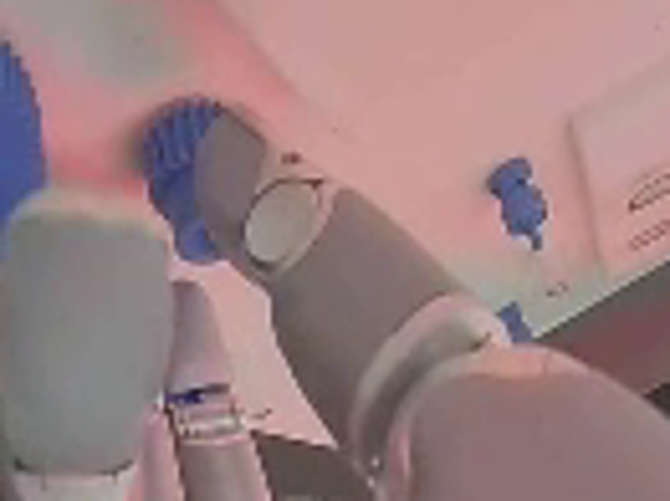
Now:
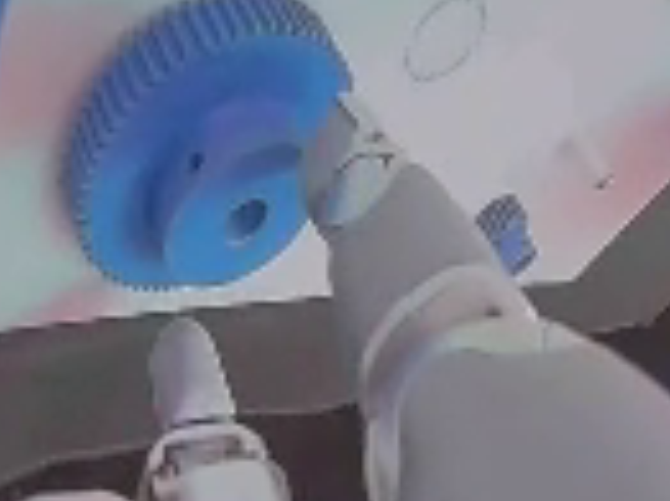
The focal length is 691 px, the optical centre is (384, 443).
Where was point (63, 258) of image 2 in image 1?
out of view
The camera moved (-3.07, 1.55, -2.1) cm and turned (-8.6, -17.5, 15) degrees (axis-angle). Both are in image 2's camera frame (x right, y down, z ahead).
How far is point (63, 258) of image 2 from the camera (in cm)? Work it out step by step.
Same point in image 1: out of view, so can't triangulate
Depth by eye ≈ 14.3 cm
